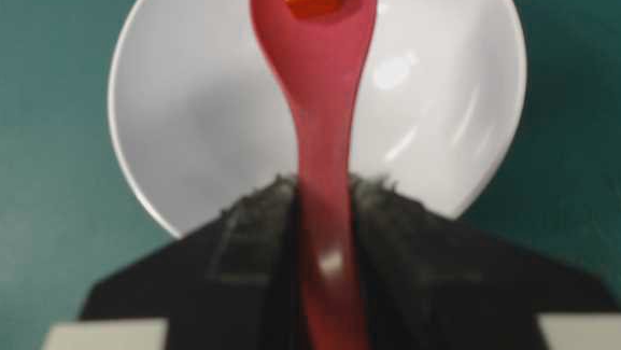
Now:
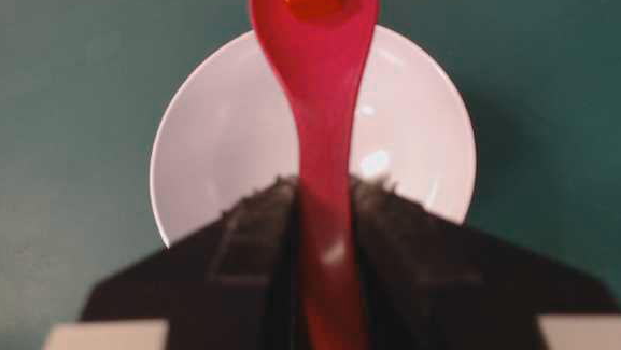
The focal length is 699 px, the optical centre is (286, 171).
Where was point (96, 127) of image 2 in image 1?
[58, 61]
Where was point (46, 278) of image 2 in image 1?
[3, 240]
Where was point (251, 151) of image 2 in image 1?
[241, 77]
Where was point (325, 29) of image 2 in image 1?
moved
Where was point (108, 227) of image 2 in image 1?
[74, 177]
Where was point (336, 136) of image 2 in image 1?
moved
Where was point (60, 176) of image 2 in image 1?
[18, 119]
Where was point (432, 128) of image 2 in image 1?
[466, 34]
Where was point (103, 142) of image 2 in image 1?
[67, 78]
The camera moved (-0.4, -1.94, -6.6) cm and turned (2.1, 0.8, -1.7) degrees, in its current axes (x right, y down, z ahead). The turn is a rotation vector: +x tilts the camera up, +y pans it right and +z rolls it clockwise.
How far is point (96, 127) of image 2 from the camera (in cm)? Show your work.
Match in image 1: (58, 61)
Lens distortion: small
Corrected for the turn = (58, 61) rotated by (-2.1, -0.8, 1.7) degrees = (51, 80)
Parallax in y = 80 − 127 = -47 px
Pixels from centre = 80 − 171 = -91 px
Depth = (focal length × move down − pixels from centre × move ahead) / parallax = (699 × (-1.94) − (-91) × (-6.6)) / (-47) = (-1356.06 − 600.6) / (-47) = -1956.66 / (-47) = 41.6 cm
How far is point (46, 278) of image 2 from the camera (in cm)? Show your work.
Match in image 1: (3, 240)
Lens distortion: small
Corrected for the turn = (3, 240) rotated by (-2.1, -0.8, 1.7) degrees = (-12, 258)
Parallax in x = -12 − 46 = -58 px
Pixels from centre = -12 − 286 = -298 px
Depth = (focal length × move right − pixels from centre × move ahead) / parallax = (699 × (-0.4) − (-298) × (-6.6)) / (-58) = (-279.6 − 1966.8) / (-58) = -2246.4 / (-58) = 38.7 cm
